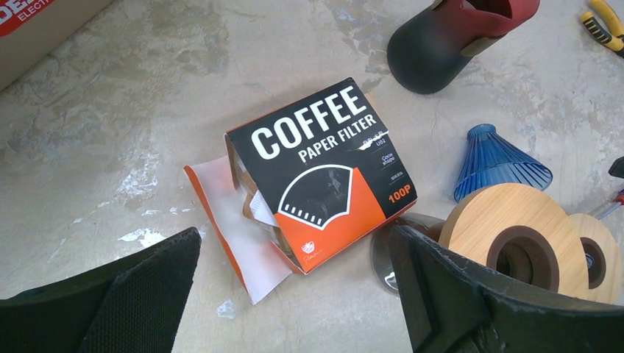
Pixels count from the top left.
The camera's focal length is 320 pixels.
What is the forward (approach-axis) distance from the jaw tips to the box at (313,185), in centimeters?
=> 9.4
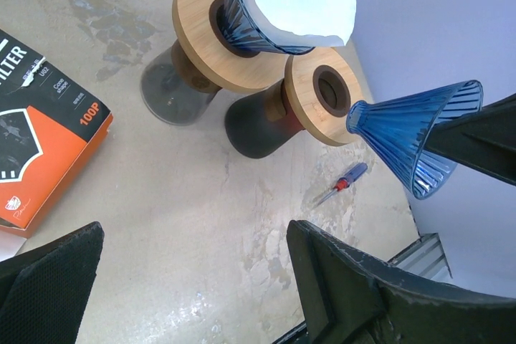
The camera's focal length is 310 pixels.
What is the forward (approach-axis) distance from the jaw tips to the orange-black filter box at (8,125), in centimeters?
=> 10.8
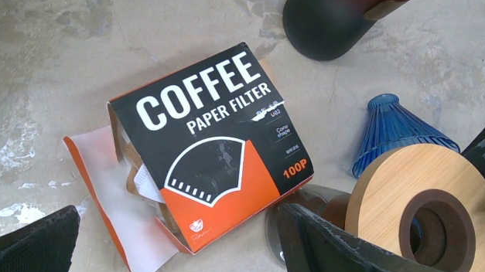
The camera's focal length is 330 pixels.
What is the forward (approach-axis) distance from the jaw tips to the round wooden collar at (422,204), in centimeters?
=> 3.1
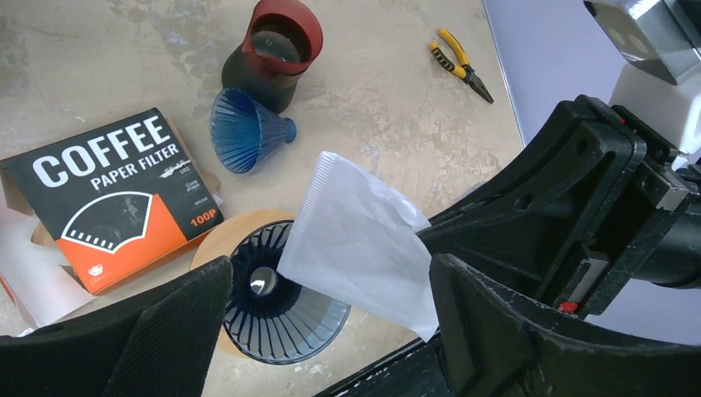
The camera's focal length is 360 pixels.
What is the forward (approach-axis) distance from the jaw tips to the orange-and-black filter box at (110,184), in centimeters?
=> 14.9
